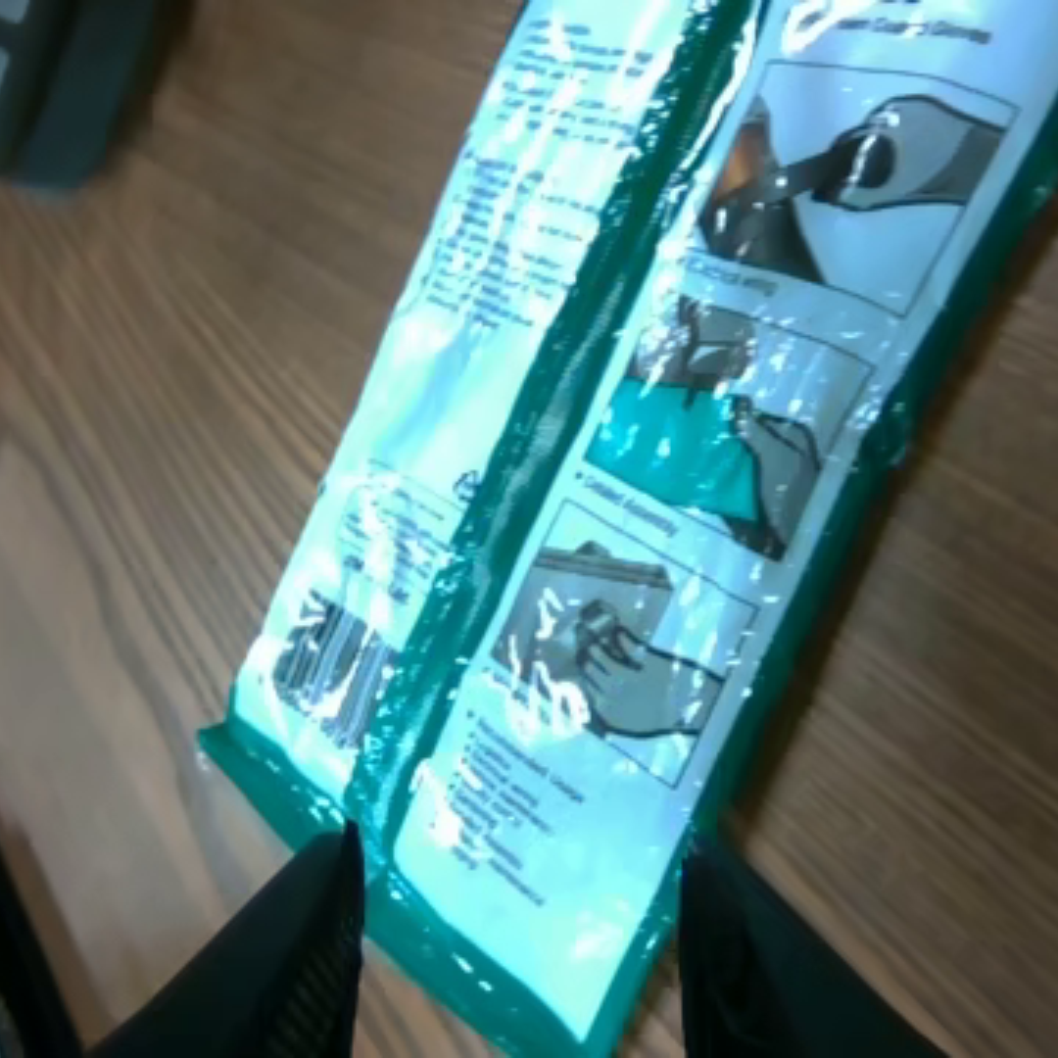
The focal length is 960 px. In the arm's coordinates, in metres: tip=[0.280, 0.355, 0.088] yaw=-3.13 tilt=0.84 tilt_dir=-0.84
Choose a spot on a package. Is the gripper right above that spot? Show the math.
Package: pixel (753, 177)
Going straight down, the gripper lands at: (841, 792)
Error right in the picture ~ -0.007 m
Error up in the picture ~ 0.115 m
Picture right, in the arm's axes = (cos(yaw), sin(yaw)) = (cos(-3.13), sin(-3.13)) = (-1.000, -0.012)
Picture up, in the arm's axes = (-sin(yaw), cos(yaw)) = (0.012, -1.000)
Move = error right * picture right + error up * picture up = -0.007 * (-1.000, -0.012) + 0.115 * (0.012, -1.000) = (0.008, -0.115) m
Target = tip + move = (0.280, 0.355) + (0.008, -0.115) = (0.288, 0.240) m
Distance to move = sqrt(0.008**2 + (-0.115)**2) = 0.115 m
Lined up (within 0.02 m)? 0.115 >= 0.02, so no
